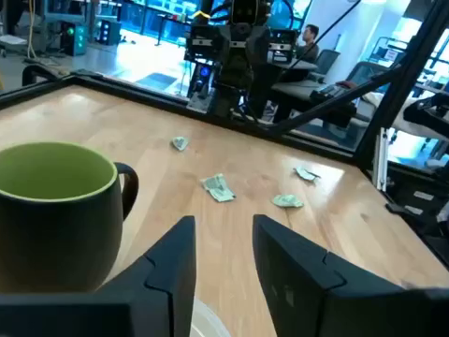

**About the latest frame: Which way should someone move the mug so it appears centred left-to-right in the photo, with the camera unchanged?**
right

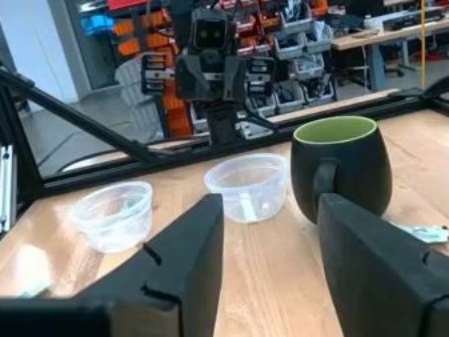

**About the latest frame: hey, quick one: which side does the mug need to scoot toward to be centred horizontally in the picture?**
left

